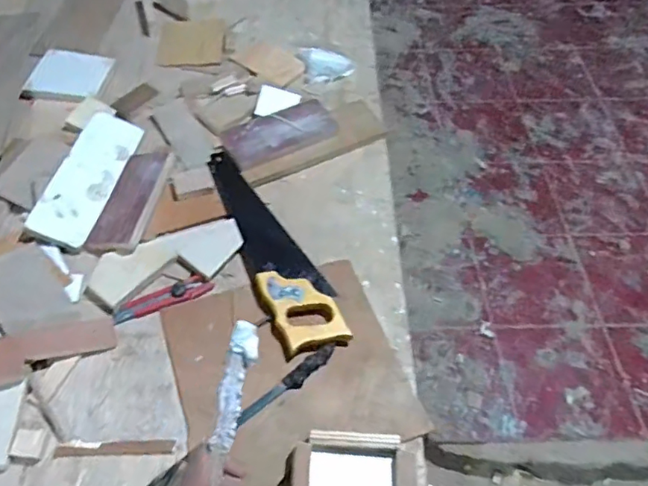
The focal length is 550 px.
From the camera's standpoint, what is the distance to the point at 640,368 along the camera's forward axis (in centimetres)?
144.5

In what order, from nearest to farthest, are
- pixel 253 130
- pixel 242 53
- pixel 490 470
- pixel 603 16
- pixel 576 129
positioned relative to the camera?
1. pixel 253 130
2. pixel 242 53
3. pixel 490 470
4. pixel 576 129
5. pixel 603 16

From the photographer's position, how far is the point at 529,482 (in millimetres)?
1372

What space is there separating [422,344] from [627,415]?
49.5 centimetres

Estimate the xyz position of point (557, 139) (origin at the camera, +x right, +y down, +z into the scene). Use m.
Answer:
(0.763, -0.342, 1.855)

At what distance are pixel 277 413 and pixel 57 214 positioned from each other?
1.578 feet

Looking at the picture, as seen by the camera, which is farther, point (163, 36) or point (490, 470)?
point (490, 470)

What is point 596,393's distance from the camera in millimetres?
1386

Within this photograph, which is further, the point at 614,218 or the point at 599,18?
the point at 599,18

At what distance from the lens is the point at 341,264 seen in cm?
88.7

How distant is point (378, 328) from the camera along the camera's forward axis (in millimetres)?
832

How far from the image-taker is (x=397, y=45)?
6.988 feet

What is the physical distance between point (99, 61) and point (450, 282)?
3.445ft

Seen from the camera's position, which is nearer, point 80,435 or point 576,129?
point 80,435

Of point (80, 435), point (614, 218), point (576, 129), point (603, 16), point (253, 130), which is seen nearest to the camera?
point (80, 435)

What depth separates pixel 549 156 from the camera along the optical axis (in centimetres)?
181.0

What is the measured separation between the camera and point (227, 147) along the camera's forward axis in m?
0.99

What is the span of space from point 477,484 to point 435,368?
28.9 centimetres

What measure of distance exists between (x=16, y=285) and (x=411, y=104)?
1.50 metres

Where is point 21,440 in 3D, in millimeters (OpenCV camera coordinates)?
(-392, 256, 682)

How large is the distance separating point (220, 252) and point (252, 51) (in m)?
0.53

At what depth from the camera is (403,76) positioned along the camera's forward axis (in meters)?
2.04

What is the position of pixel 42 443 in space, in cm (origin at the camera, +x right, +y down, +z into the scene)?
(-36.6, 26.2, 68.6)
